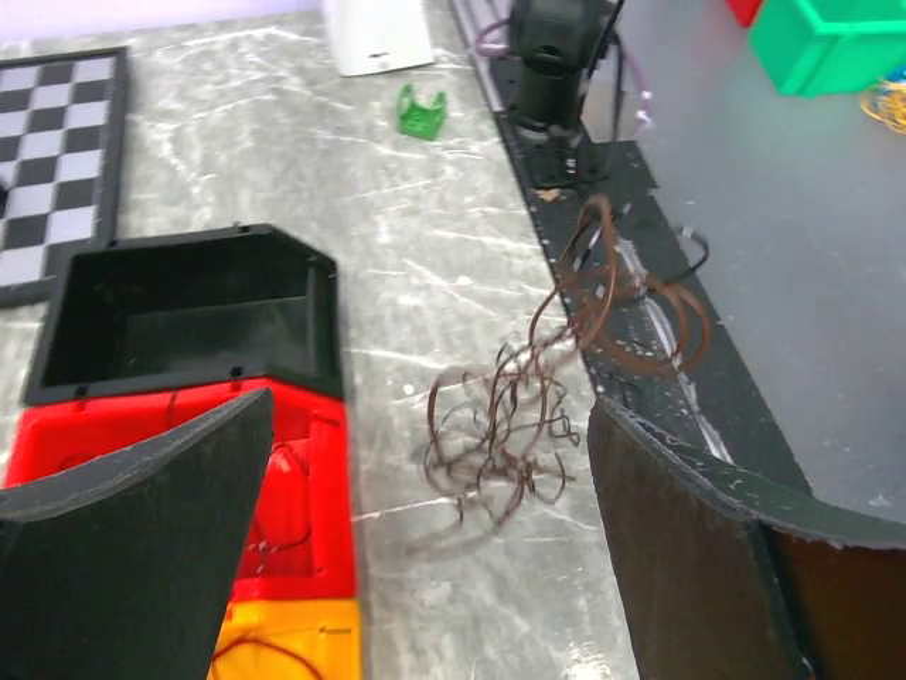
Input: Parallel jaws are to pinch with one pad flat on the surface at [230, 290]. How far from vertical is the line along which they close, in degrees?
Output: 88 deg
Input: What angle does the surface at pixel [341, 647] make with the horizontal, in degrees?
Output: 41 deg
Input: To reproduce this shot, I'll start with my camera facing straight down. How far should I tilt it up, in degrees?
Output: 30 deg
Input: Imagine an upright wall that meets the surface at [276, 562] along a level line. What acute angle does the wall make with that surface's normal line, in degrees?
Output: 2 deg
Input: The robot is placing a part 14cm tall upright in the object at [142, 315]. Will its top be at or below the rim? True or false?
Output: false
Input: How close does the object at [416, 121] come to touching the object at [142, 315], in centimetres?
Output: 19cm
